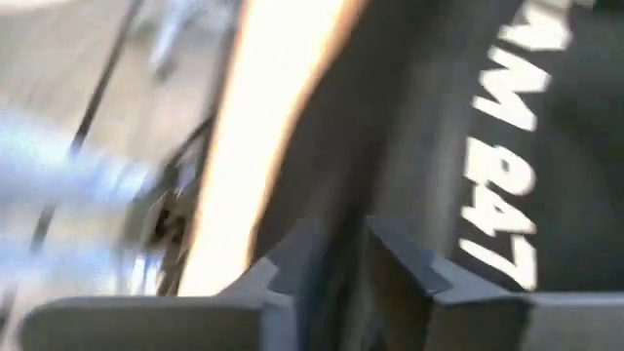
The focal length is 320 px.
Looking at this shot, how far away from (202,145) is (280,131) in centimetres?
8.3

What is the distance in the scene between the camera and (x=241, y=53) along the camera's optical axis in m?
0.35

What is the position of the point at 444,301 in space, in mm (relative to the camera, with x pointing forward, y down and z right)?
(56, 22, 23)

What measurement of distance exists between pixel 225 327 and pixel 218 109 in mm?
320

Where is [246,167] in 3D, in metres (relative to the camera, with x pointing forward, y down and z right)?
(0.294, -0.009, -0.061)

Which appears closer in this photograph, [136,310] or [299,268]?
[136,310]

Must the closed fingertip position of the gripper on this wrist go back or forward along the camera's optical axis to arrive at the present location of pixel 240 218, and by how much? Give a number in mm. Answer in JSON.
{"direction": "forward", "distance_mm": 166}

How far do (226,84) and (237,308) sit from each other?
339 mm

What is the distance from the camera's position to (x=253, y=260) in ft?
0.83

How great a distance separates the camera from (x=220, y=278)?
258mm

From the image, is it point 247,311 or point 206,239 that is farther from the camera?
point 206,239

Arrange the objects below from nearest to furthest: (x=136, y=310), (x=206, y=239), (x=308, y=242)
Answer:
(x=136, y=310) → (x=308, y=242) → (x=206, y=239)

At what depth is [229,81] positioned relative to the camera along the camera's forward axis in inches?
13.49

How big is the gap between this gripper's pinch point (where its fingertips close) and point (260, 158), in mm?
196

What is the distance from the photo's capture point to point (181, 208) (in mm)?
274

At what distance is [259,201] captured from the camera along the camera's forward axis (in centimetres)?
27.6

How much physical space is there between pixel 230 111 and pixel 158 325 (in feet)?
1.01

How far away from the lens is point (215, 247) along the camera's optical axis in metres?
0.27

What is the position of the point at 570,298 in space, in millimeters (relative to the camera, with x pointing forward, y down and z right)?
(35, 14, 29)

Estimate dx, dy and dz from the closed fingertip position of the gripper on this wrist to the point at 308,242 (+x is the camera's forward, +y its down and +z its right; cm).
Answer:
(-2.6, -0.1, -1.2)

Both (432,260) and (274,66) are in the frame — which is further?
(274,66)

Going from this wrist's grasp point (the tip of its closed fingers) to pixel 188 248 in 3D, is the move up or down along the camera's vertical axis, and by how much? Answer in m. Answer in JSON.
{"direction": "down", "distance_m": 0.044}

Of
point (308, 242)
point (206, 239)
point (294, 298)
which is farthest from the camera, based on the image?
point (206, 239)

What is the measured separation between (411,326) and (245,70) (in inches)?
12.79

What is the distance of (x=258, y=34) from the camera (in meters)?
0.36

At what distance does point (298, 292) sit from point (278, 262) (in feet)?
0.04

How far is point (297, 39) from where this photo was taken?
34.1 centimetres
